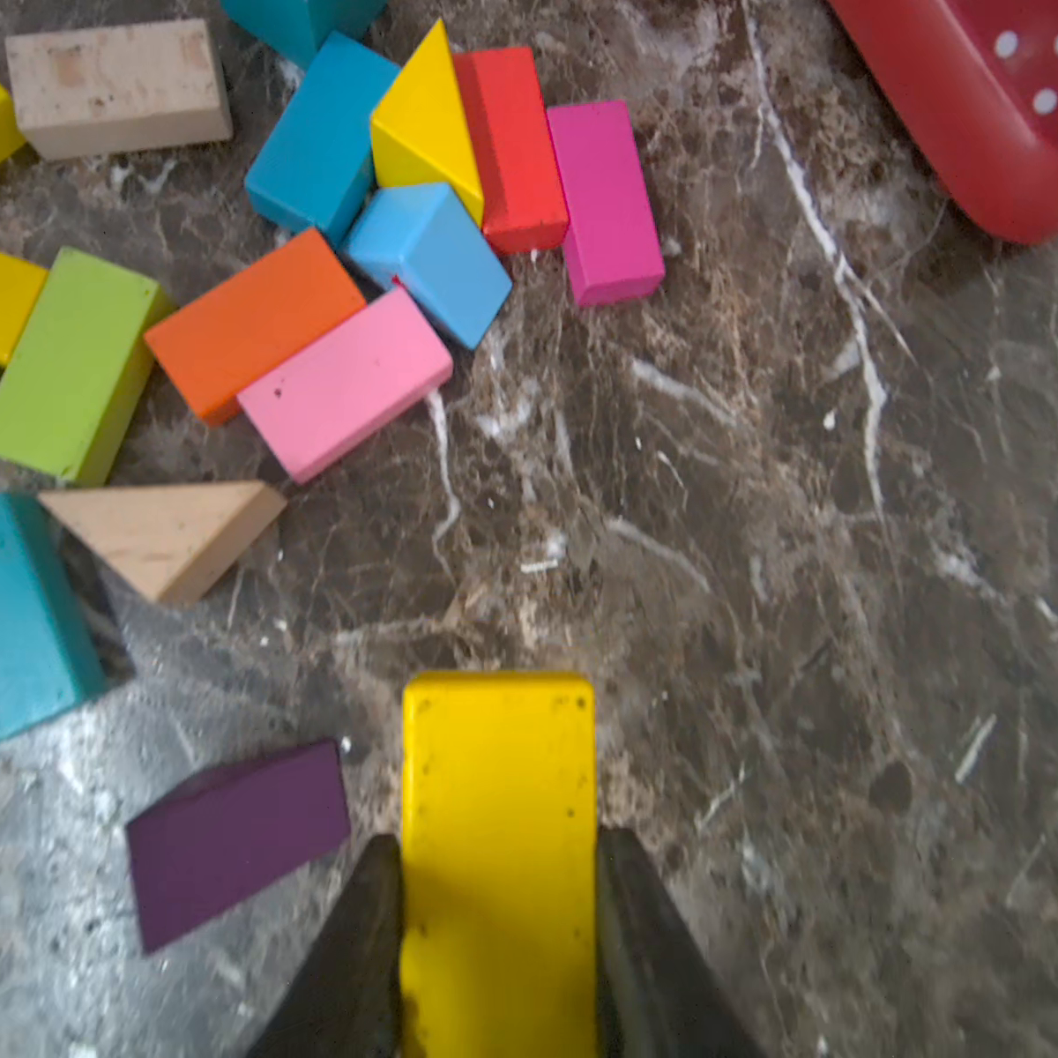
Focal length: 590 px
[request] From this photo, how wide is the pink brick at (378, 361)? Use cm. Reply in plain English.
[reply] The span of the pink brick at (378, 361) from edge to edge is 3.1 centimetres.
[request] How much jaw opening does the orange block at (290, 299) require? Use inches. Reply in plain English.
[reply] A gripper closing on the orange block at (290, 299) needs an opening of about 1.1 inches.
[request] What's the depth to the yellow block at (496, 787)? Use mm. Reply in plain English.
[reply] The estimated depth of the yellow block at (496, 787) from the camera is 86 millimetres.
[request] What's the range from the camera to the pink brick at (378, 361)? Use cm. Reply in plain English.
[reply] The camera is separated from the pink brick at (378, 361) by 18.3 centimetres.
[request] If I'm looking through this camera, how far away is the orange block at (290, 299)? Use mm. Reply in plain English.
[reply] The estimated depth of the orange block at (290, 299) from the camera is 182 millimetres.
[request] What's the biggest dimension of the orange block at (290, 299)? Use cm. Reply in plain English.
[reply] The estimate for the length of the orange block at (290, 299) is 6.0 centimetres.
